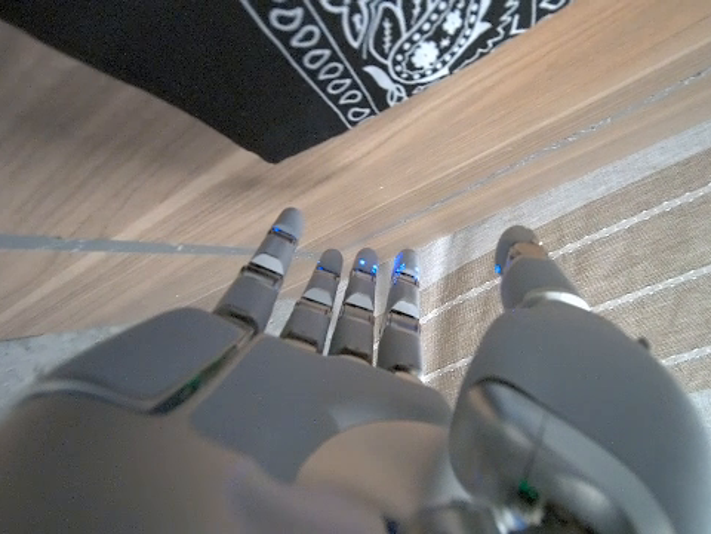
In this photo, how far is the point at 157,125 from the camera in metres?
0.14

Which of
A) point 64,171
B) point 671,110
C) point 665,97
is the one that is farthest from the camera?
point 671,110

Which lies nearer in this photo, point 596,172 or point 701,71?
point 701,71

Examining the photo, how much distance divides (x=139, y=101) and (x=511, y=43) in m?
0.16

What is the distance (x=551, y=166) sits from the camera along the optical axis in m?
0.41

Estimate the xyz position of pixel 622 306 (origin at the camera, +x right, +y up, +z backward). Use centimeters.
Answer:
(44.4, -6.0, -49.5)

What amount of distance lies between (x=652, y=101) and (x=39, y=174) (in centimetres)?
45.6

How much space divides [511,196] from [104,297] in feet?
1.68

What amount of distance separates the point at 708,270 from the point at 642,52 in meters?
0.45

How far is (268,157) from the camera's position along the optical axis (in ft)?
0.58

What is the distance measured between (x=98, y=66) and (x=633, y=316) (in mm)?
666

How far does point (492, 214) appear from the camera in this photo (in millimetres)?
585

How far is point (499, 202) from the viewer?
19.99 inches

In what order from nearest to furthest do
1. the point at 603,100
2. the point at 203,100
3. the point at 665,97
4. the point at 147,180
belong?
the point at 203,100, the point at 147,180, the point at 603,100, the point at 665,97

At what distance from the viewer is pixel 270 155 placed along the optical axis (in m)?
0.17

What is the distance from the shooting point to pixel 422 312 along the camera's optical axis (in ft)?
2.17

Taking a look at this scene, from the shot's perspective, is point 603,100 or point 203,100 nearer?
point 203,100

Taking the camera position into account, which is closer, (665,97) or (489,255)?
(665,97)

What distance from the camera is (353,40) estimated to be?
0.399ft

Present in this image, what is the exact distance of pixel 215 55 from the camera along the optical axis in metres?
0.12

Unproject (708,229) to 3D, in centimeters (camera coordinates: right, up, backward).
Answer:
(54.0, 5.4, -44.4)

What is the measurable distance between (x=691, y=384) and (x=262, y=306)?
67.0cm

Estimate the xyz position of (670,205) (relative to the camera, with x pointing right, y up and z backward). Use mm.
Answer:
(497, 90, -467)
